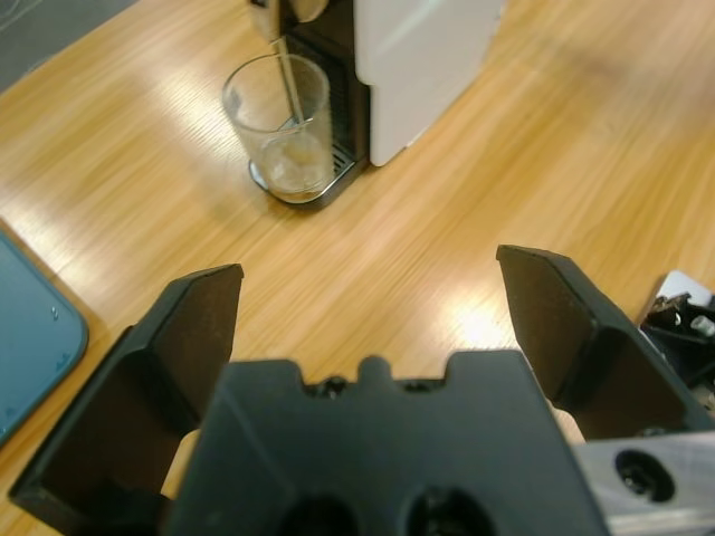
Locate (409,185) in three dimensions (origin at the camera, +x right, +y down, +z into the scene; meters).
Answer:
(0.045, -0.104, 0.332)

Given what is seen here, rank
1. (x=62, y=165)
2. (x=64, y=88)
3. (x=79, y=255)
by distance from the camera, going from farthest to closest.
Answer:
(x=64, y=88) → (x=62, y=165) → (x=79, y=255)

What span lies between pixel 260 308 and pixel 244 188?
0.13m

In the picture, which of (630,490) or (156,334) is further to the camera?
(156,334)

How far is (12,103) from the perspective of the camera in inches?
14.38

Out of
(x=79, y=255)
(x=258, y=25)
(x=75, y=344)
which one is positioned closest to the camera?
(x=258, y=25)

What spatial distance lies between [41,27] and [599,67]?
233.8cm

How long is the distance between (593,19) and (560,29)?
57mm

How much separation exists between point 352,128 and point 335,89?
3.3cm

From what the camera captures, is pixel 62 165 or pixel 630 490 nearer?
pixel 630 490

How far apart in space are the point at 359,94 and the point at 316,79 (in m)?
0.03

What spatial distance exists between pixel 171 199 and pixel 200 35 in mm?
234

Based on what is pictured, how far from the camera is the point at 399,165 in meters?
0.34

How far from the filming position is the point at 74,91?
1.215 feet

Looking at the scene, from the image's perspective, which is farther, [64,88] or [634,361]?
[64,88]

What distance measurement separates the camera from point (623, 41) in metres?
0.41

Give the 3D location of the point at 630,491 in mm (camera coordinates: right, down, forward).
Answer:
(36, 27, 43)

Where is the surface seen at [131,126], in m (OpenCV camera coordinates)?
(-0.251, -0.175, 0.353)

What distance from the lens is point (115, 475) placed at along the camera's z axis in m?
0.07

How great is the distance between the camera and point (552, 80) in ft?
1.25

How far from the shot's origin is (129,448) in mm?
70

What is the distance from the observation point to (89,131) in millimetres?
351

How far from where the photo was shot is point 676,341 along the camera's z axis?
10.12 inches
